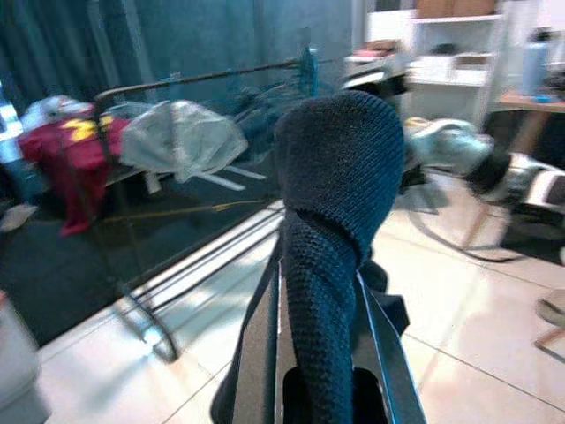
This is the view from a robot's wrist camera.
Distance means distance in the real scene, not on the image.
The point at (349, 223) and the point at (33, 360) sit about 1.123 m from each other.
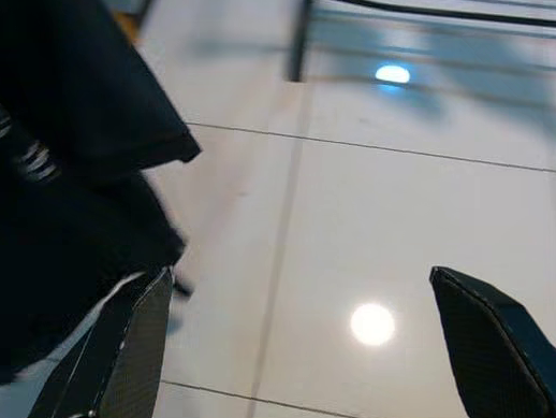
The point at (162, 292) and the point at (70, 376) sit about 0.033 m from each other.
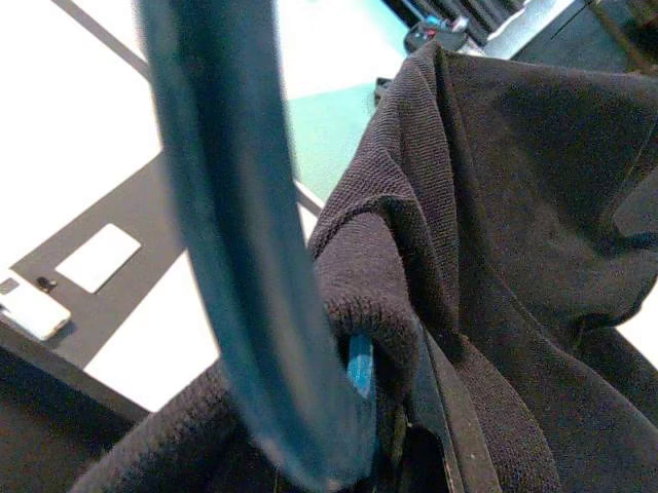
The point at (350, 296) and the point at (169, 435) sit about 0.035 m from each other.
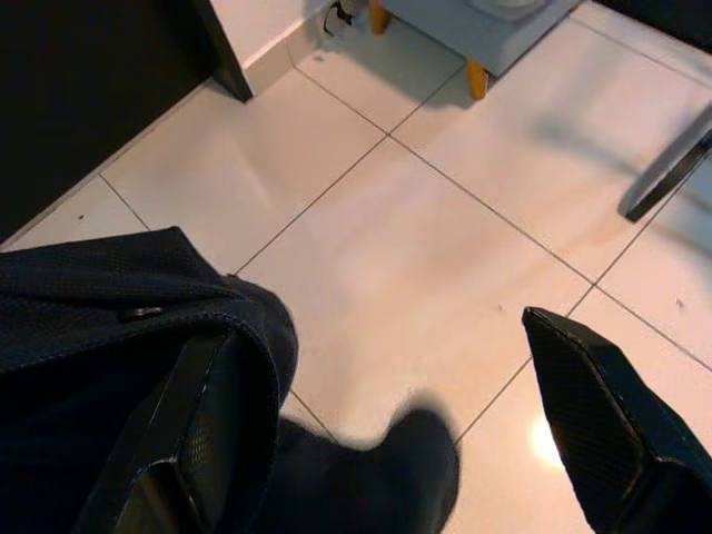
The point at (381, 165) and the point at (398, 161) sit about 0.038 m from each other.
